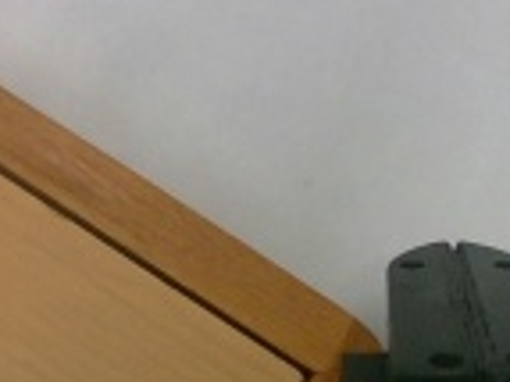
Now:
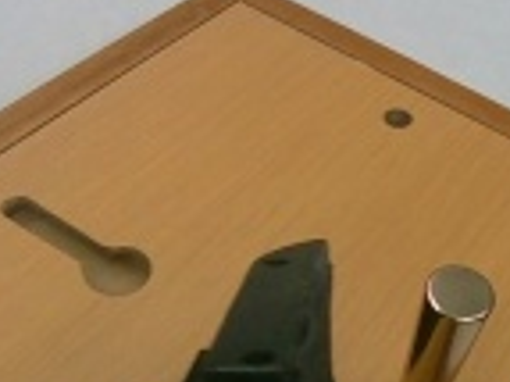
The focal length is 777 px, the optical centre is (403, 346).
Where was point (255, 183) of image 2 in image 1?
out of view
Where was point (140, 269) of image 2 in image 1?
out of view
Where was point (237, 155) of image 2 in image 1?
out of view
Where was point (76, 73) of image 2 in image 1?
out of view
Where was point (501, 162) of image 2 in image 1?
out of view
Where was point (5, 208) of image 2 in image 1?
out of view
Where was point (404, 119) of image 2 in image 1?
out of view
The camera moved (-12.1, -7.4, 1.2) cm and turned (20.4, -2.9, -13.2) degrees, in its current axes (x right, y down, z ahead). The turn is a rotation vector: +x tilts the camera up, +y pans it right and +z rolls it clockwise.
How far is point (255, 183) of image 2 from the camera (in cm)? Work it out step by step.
Same point in image 1: out of view, so can't triangulate
Depth ≈ 15.0 cm
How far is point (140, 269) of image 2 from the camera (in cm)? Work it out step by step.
Same point in image 1: out of view, so can't triangulate
Depth ≈ 13.4 cm
